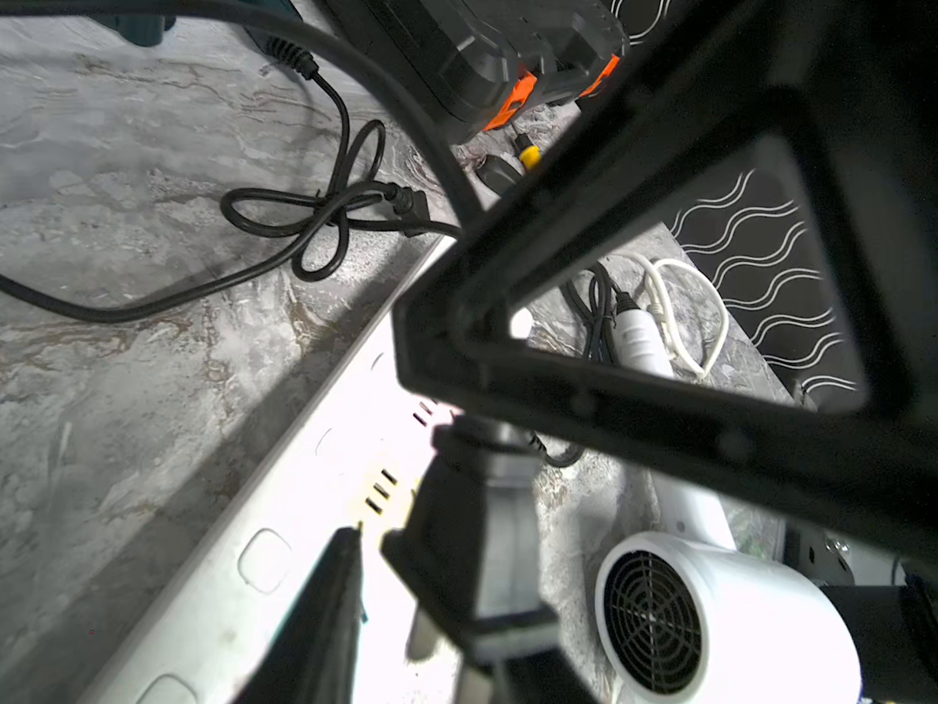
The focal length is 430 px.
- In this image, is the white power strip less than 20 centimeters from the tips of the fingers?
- Yes
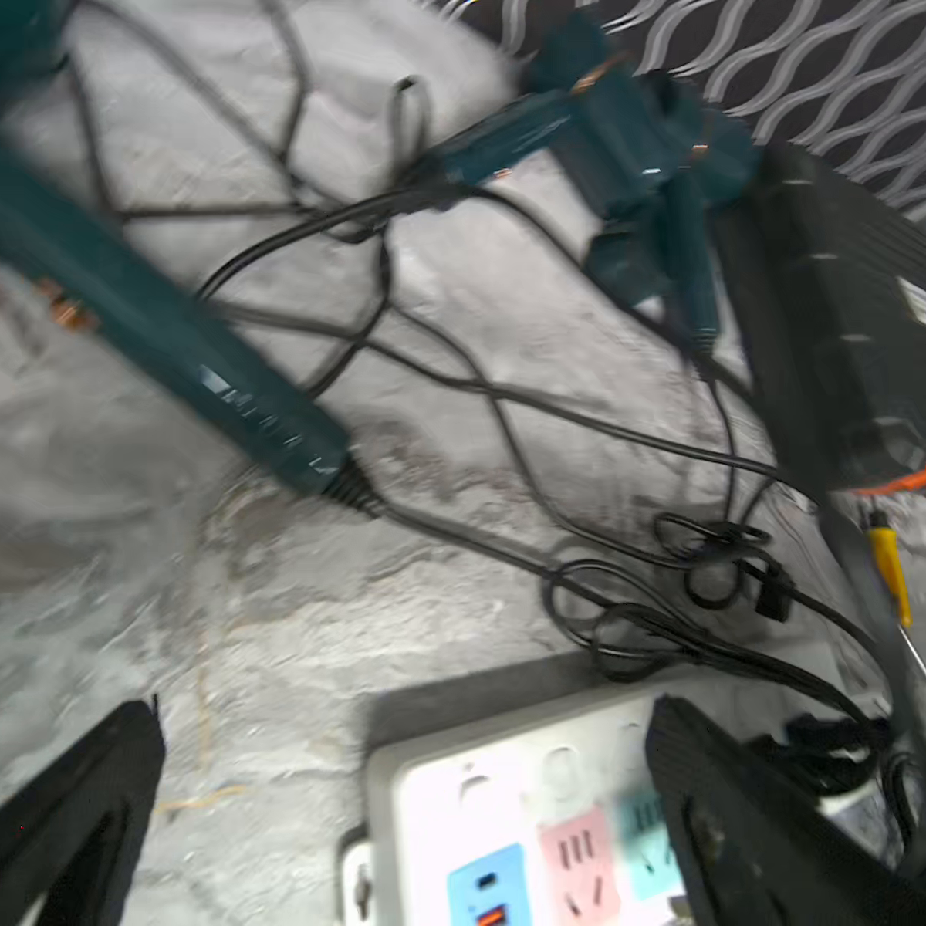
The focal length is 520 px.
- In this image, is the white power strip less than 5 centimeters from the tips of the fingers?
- No
